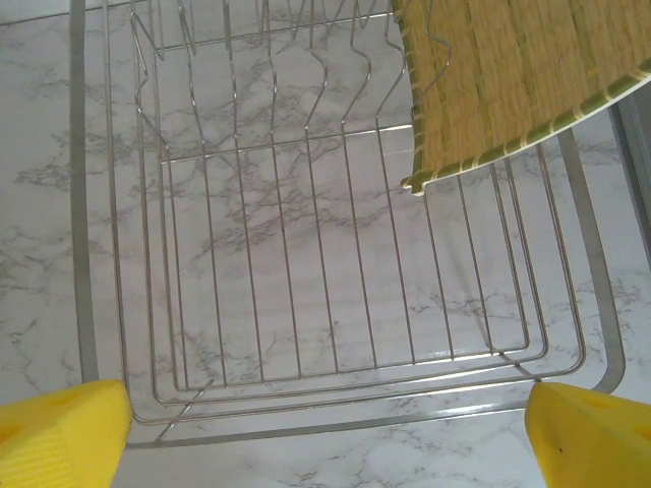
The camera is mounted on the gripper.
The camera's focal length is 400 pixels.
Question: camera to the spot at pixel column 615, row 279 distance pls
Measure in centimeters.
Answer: The spot at pixel column 615, row 279 sits about 33.3 centimeters away.

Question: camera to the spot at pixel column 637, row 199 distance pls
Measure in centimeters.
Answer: The spot at pixel column 637, row 199 sits about 34.2 centimeters away.

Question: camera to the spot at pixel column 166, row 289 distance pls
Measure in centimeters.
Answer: The spot at pixel column 166, row 289 sits about 35.5 centimeters away.

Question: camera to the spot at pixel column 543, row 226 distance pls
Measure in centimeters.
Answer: The spot at pixel column 543, row 226 sits about 34.3 centimeters away.

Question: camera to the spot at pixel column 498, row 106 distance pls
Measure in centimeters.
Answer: The spot at pixel column 498, row 106 sits about 26.0 centimeters away.

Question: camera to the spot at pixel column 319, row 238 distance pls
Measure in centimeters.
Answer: The spot at pixel column 319, row 238 sits about 35.3 centimeters away.

